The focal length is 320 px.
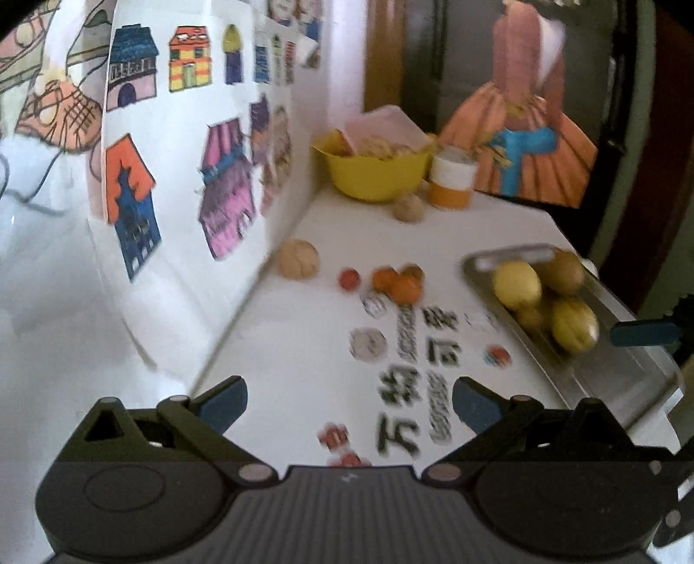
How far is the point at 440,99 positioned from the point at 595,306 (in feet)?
2.19

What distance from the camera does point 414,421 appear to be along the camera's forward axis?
0.763ft

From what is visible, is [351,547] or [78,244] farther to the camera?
[78,244]

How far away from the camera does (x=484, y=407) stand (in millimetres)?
104

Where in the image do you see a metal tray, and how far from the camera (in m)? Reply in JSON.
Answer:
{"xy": [613, 375], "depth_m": 0.254}

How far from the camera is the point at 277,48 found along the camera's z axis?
0.27 meters

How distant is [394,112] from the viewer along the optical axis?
19.99 inches

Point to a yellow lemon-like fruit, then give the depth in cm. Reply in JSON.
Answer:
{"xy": [517, 284], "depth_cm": 31.0}

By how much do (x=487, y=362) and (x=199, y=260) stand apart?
264 mm

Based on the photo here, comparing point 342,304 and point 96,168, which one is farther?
point 342,304

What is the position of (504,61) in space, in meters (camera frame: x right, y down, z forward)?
(0.421, -0.655, 0.616)

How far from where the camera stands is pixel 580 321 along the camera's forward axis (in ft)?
0.84

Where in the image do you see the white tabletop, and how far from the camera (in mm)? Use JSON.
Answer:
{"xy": [312, 347], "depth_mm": 287}

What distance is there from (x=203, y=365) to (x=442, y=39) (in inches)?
34.82

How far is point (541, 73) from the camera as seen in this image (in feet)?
2.04

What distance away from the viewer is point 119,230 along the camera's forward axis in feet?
0.46

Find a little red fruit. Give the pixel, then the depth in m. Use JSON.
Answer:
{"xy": [349, 279], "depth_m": 0.345}

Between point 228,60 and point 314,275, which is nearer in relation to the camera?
point 228,60

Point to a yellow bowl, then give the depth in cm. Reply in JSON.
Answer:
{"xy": [378, 174], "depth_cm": 46.9}

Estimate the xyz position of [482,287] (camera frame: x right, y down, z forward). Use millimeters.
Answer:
(154, -17, 352)

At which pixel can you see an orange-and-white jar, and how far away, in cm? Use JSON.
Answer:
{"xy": [452, 178], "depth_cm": 49.5}

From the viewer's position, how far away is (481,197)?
1.979ft

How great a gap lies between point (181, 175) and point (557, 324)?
0.35 meters
